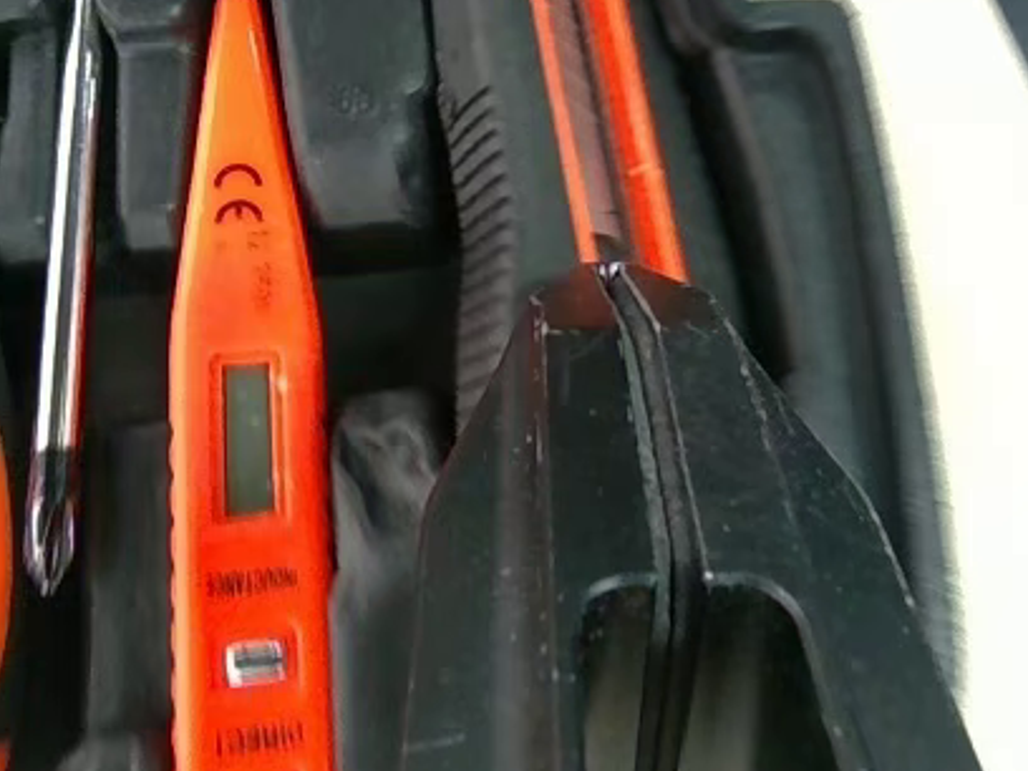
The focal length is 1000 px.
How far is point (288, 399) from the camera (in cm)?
11.3
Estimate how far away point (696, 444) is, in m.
0.067
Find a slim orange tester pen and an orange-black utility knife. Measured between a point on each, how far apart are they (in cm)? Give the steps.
Slim orange tester pen: at (238, 472), depth ≈ 10.9 cm
Orange-black utility knife: at (530, 16), depth ≈ 12.4 cm
Difference across the image ≈ 6.2 cm
Depth difference = 12.4 - 10.9 = 1.5 cm
Total distance = √(difference across the image² + depth difference²) = √(6.2² + 1.5²) = 6.4 cm
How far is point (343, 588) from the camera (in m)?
0.107
